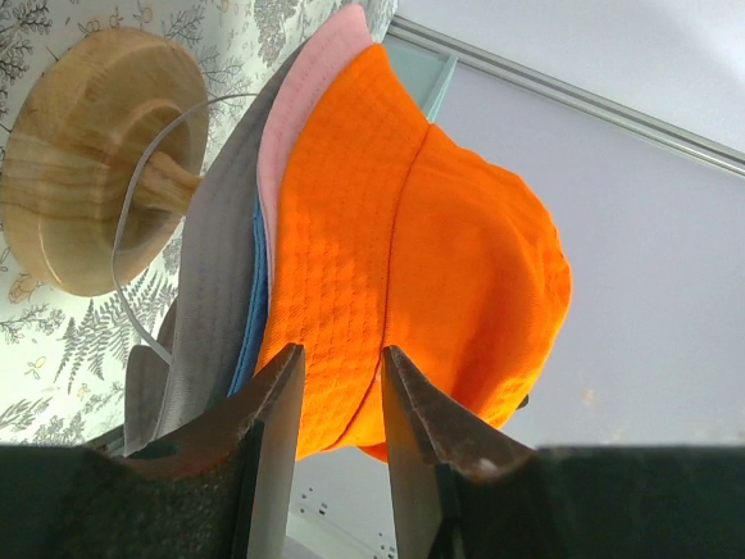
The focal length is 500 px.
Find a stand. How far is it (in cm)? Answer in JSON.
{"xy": [99, 160], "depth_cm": 24.8}
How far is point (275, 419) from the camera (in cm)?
9.3
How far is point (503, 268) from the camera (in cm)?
21.4
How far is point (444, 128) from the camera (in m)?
0.951
